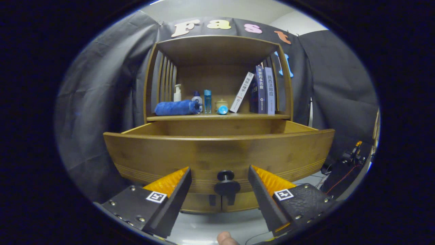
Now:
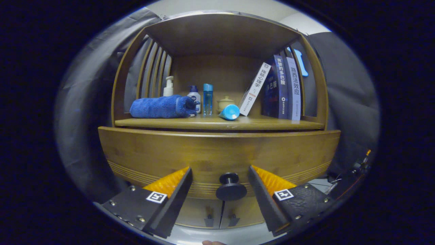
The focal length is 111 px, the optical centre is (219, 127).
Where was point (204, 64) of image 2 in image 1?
[203, 73]
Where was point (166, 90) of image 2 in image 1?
[176, 95]
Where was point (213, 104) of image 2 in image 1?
[212, 105]
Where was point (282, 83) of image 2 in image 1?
[261, 87]
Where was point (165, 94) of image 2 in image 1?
[175, 98]
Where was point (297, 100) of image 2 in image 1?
[271, 100]
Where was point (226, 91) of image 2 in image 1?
[221, 94]
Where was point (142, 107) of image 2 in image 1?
[166, 108]
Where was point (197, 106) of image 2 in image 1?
[200, 107]
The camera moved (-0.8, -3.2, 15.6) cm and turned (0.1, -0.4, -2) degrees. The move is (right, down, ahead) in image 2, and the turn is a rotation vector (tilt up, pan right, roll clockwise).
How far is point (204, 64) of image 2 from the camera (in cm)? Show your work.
Same point in image 1: (203, 73)
Lens distortion: too large to triangulate
Estimated depth ≈ 47.5 cm
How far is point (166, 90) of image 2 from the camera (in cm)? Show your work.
Same point in image 1: (176, 95)
Lens distortion: too large to triangulate
Estimated depth ≈ 39.3 cm
